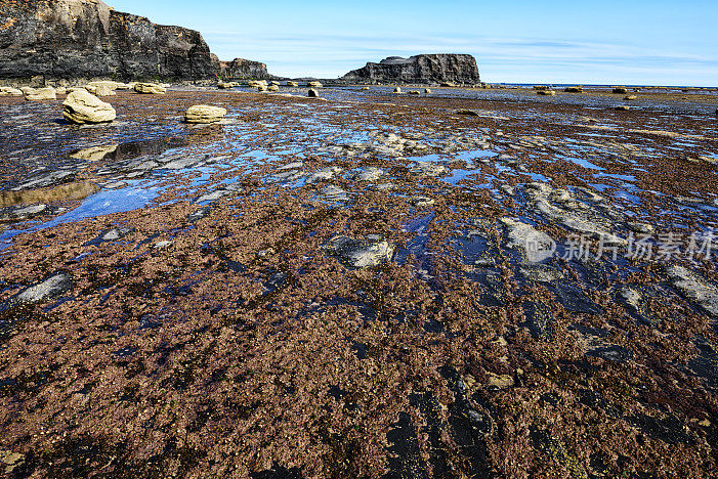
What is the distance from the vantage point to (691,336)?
2514 mm

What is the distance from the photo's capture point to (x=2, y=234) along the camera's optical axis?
3433 mm

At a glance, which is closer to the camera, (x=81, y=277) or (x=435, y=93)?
(x=81, y=277)

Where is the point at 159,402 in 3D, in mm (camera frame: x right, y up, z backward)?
(-1100, -896, -1744)

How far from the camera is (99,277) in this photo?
2.79 metres

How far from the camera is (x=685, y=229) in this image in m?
4.32

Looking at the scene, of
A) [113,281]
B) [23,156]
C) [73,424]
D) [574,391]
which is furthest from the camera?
[23,156]

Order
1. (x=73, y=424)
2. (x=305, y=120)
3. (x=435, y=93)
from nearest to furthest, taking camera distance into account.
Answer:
1. (x=73, y=424)
2. (x=305, y=120)
3. (x=435, y=93)

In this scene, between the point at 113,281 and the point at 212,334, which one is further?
the point at 113,281

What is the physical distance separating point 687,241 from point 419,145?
20.0ft

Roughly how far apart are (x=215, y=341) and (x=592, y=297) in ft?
10.0

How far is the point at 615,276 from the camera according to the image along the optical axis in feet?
10.6

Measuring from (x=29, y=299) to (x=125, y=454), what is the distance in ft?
6.10

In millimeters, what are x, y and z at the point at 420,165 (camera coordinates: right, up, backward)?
(1277, 1572, -7113)

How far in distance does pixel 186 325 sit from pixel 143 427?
783 mm

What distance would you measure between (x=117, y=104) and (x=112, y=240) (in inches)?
759

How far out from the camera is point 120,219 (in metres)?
3.95

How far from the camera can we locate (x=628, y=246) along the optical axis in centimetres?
386

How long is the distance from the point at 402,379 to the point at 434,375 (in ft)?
0.69

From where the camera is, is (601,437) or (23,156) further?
(23,156)

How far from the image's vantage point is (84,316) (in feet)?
7.63

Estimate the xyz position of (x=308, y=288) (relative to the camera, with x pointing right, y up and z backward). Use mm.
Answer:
(-444, -422, -2843)

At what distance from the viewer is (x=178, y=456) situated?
149 cm
